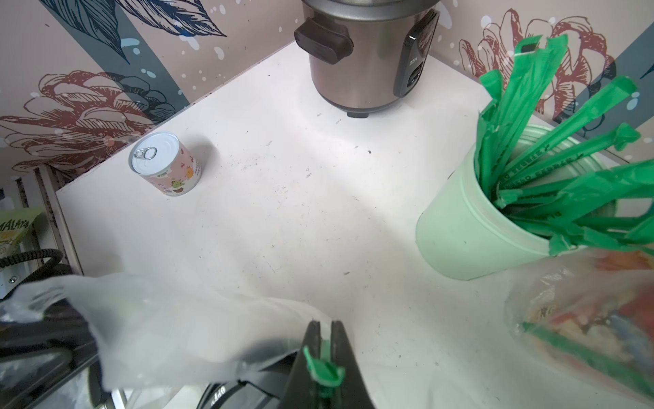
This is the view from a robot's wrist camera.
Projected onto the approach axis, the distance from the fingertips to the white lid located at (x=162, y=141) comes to 28.6 cm.
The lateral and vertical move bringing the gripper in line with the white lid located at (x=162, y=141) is 25.2 cm to the left and 0.9 cm up.
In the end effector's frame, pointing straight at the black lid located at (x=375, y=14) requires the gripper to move up.
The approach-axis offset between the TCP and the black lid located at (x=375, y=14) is 25.7 cm.
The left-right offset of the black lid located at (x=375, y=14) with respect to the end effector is 5.4 cm to the right.
